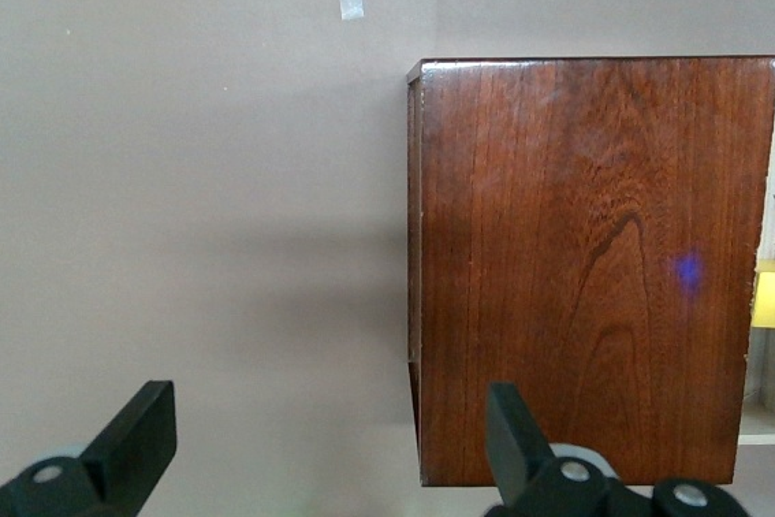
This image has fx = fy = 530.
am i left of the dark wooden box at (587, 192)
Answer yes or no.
Yes

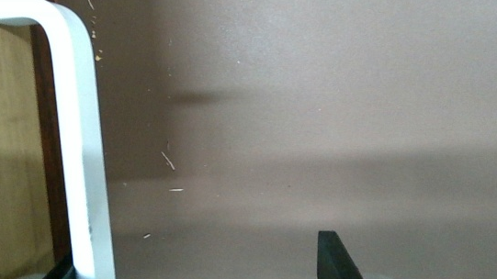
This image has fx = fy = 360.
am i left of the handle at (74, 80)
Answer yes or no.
No

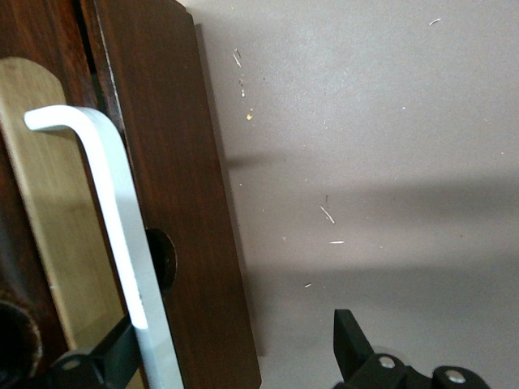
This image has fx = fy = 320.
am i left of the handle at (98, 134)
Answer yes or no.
No

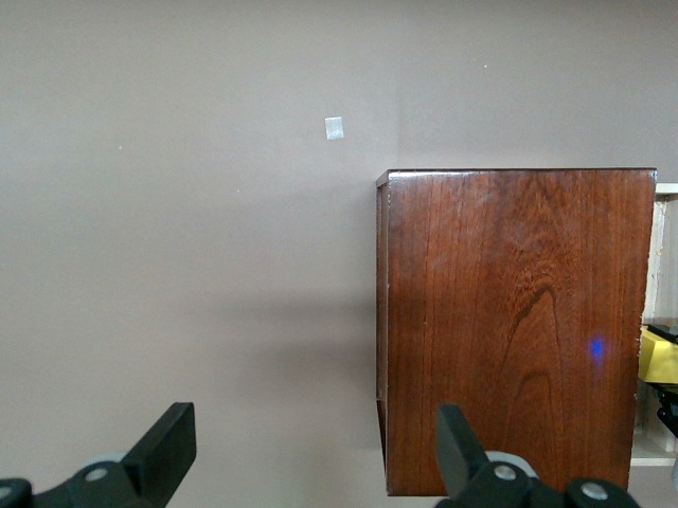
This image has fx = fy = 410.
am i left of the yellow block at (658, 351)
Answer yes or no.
Yes

